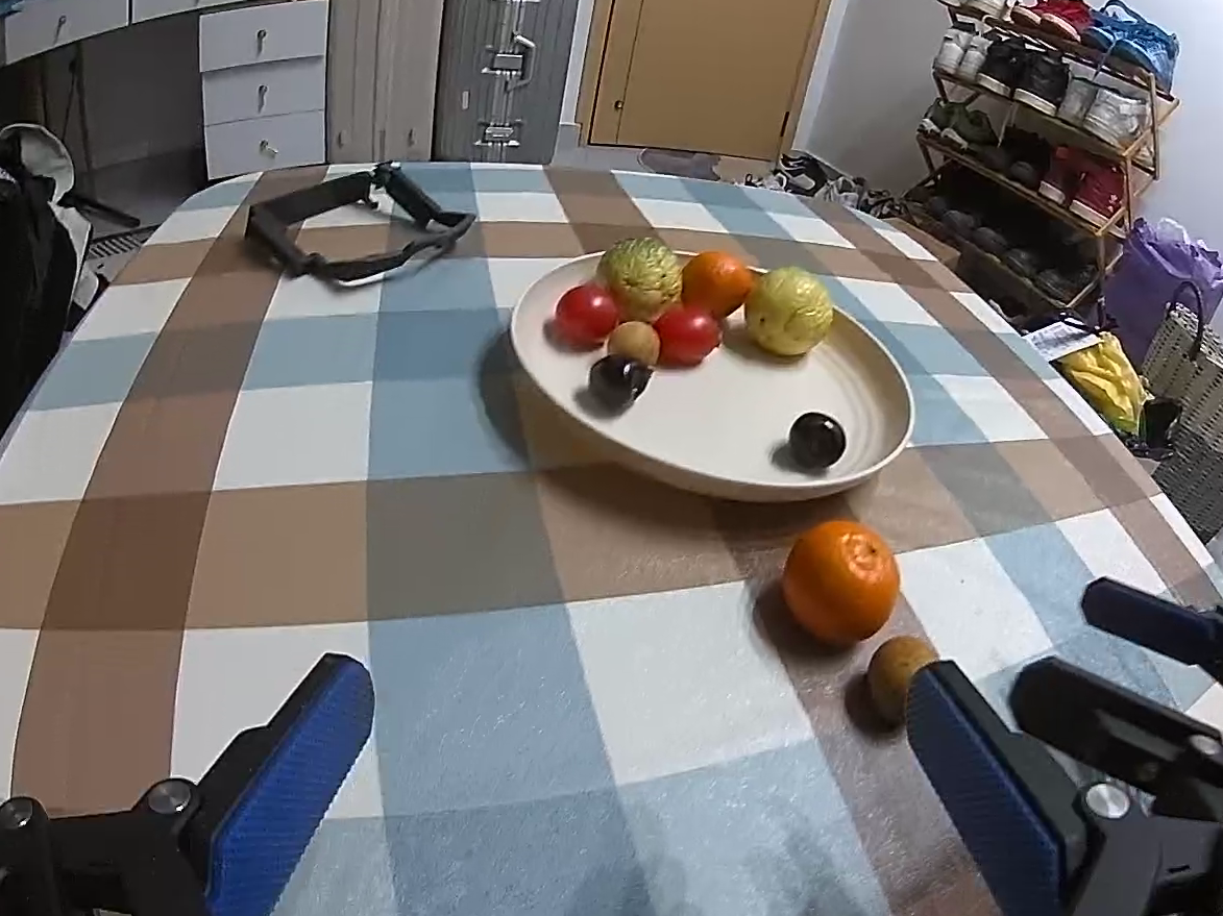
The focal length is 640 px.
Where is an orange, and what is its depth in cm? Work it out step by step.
Location: (838, 571)
Edge pixels: (818, 637), (863, 526)
Apparent size = √((863 - 818)² + (637 - 526)²) = 120 px
Actual size ≈ 4.6 cm
Depth = focal length × actual size / apparent size = 640 × 4.6 / 120 = 24.5 cm
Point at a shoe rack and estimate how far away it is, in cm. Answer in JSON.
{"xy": [1139, 163], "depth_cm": 124.9}
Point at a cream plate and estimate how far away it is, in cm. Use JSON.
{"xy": [710, 430], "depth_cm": 32.4}
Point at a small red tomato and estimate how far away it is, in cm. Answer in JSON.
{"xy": [687, 331], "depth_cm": 35.0}
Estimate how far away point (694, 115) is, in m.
2.86
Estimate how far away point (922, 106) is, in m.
2.30
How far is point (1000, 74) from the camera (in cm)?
145.4
